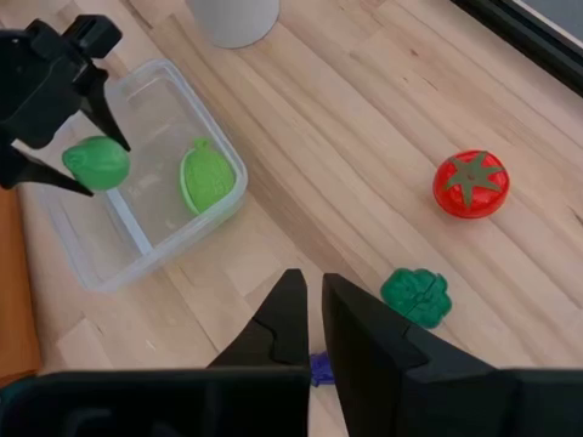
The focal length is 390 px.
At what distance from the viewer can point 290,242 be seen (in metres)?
0.36

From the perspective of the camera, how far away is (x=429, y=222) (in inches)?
13.69

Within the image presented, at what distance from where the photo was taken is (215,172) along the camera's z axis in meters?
0.33

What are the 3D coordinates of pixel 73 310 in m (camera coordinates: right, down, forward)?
(-0.217, 0.091, 0.379)

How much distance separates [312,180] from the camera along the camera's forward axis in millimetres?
375

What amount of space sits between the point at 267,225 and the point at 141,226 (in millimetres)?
130

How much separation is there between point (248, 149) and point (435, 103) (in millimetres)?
183

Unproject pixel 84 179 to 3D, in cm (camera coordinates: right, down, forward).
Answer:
(-17.7, -3.4, 32.6)

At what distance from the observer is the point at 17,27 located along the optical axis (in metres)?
0.50

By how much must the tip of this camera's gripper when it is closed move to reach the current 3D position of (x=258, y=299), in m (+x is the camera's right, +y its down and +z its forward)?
(-0.035, 0.053, 0.244)

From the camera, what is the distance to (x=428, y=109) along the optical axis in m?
0.38

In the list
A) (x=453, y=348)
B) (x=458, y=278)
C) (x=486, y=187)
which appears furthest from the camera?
(x=458, y=278)

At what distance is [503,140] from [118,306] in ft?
1.27

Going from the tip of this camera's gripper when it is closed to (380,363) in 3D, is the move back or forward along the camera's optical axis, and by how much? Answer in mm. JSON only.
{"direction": "back", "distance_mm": 46}

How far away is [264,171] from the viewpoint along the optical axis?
0.39 meters

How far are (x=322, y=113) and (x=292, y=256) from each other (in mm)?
145

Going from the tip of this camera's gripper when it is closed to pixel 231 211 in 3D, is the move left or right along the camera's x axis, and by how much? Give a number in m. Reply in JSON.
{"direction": "left", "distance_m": 0.058}

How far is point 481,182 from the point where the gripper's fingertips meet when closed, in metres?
0.24

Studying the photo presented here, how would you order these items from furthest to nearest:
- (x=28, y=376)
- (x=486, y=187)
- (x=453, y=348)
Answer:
(x=28, y=376), (x=486, y=187), (x=453, y=348)

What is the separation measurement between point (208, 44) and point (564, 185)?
14.76 inches

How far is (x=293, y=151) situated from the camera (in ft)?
1.27

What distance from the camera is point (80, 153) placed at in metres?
0.32

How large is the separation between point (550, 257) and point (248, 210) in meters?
0.26

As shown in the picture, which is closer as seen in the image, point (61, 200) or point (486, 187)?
point (486, 187)

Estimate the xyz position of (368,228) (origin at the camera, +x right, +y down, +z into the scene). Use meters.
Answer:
(0.068, 0.009, 0.354)

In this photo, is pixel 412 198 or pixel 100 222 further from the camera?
pixel 100 222
